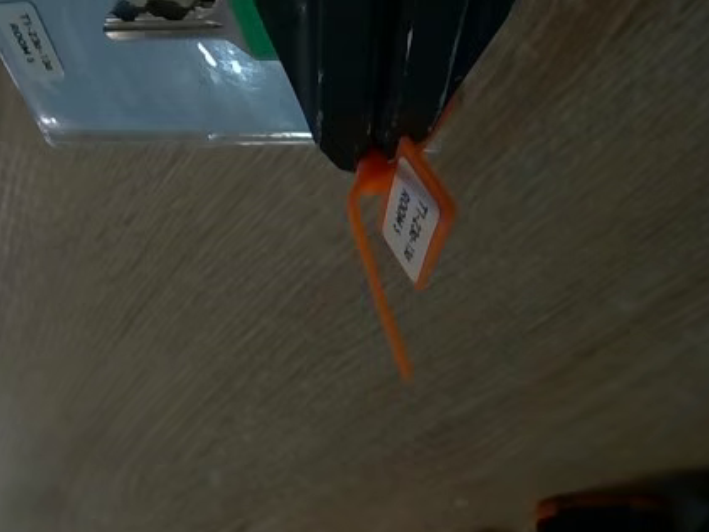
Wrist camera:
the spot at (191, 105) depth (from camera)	16.1 cm.
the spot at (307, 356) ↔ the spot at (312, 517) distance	14.3 cm.
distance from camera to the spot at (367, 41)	7.5 cm.
